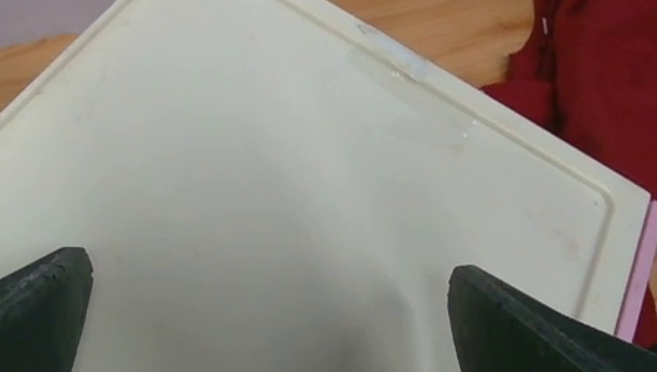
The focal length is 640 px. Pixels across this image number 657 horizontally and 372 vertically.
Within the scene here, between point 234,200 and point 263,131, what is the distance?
0.077ft

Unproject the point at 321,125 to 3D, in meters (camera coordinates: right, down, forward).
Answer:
(-0.003, -0.017, 0.183)

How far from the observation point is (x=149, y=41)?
0.593ft

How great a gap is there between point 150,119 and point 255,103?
3.0 cm

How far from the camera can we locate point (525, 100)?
20.66 inches

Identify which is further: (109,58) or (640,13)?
(640,13)

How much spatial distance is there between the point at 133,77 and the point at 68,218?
0.046 metres

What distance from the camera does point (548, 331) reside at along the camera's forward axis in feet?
0.339

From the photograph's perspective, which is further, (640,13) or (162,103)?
(640,13)

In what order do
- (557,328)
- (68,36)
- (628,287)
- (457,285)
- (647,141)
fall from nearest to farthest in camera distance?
(557,328) < (457,285) < (628,287) < (68,36) < (647,141)

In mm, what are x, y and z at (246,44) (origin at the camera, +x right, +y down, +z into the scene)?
(-25, -42, 189)

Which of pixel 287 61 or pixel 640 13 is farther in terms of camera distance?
pixel 640 13

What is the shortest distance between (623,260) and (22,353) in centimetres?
16.1

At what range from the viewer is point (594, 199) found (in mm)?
197

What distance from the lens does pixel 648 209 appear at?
0.202 metres

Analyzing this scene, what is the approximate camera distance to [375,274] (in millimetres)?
167

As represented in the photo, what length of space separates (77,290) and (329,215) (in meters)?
0.068

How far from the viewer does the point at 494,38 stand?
0.576m

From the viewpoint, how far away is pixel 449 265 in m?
0.174

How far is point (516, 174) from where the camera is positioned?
0.193m

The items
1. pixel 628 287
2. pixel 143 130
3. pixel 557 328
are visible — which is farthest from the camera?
pixel 628 287

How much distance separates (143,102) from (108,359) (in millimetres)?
70

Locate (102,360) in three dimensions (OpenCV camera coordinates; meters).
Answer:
(-0.051, 0.040, 0.139)
